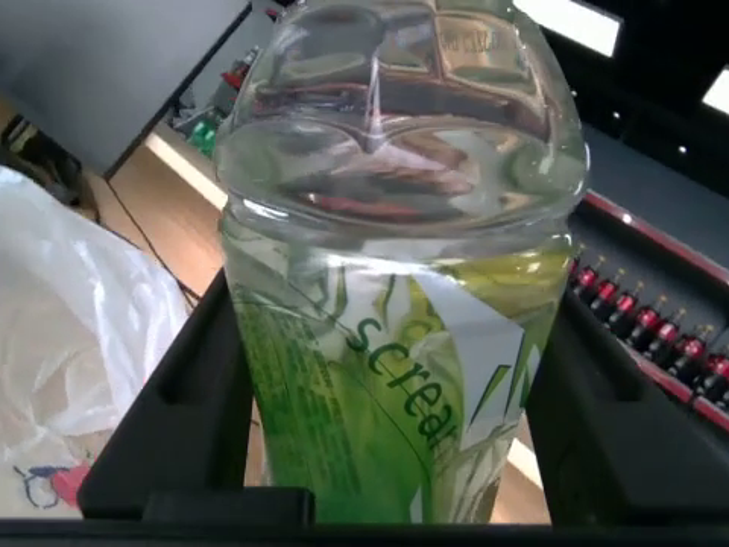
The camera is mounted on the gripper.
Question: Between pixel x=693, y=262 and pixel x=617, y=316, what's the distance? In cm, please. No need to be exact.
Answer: That's roughly 42 cm.

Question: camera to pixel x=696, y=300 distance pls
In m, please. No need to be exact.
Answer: 2.19 m.

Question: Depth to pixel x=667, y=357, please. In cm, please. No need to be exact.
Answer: Somewhere near 208 cm.

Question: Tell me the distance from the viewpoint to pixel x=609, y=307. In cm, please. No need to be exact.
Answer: I'd say 222 cm.

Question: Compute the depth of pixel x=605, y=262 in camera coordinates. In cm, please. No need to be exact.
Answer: It's roughly 239 cm from the lens.

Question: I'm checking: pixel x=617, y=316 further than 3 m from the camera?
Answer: no

